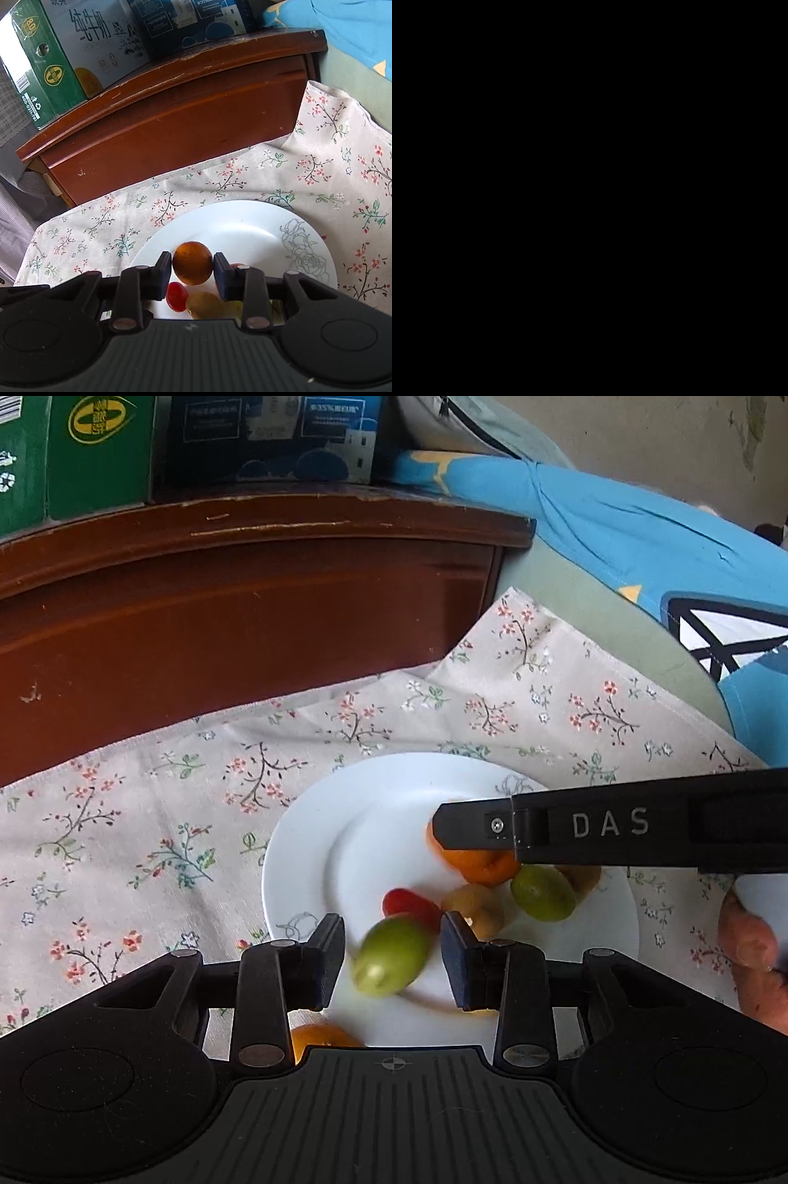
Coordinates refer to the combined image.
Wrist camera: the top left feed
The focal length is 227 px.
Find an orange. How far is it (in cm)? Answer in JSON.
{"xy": [192, 263], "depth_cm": 13.8}
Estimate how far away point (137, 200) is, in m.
0.334
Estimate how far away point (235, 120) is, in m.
0.290
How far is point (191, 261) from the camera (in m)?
0.139
